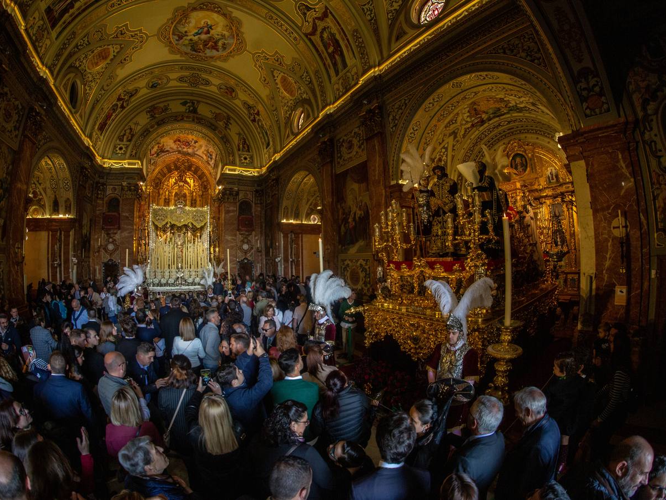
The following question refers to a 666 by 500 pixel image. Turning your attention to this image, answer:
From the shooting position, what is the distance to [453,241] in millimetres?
6322

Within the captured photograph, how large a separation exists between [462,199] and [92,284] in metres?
13.8

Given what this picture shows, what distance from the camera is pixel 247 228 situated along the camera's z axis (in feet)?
69.2

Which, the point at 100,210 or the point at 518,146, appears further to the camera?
the point at 100,210

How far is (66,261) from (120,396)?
52.0 feet

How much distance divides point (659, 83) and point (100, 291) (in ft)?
54.1

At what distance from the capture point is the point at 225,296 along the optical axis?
11.5 meters

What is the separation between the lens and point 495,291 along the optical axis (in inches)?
209

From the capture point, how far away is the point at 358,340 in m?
9.57

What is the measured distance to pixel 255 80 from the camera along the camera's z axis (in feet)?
57.7

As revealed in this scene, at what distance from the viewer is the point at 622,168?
234 inches

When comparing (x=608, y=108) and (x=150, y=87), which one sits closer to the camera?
(x=608, y=108)

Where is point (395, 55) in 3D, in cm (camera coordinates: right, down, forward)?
(168, -526, 1038)

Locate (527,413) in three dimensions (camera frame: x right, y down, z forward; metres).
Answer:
(1.24, 1.05, 2.48)

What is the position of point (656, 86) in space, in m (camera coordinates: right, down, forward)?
(4.55, -2.30, 5.52)

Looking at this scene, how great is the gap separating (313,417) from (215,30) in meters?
16.0

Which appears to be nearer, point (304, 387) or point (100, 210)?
point (304, 387)

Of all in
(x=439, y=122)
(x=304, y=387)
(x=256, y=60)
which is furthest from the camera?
(x=256, y=60)

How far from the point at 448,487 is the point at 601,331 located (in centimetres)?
448

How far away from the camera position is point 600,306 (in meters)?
6.14

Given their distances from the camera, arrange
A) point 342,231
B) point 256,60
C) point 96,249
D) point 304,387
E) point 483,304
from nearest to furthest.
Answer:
1. point 304,387
2. point 483,304
3. point 342,231
4. point 256,60
5. point 96,249

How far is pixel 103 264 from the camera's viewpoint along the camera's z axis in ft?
63.2

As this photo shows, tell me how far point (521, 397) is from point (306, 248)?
17.1m
